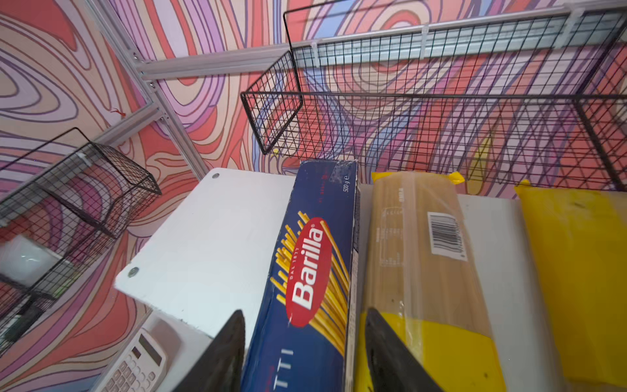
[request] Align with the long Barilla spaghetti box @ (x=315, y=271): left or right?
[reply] right
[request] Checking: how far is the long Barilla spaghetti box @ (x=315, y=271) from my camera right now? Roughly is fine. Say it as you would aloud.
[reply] seven inches
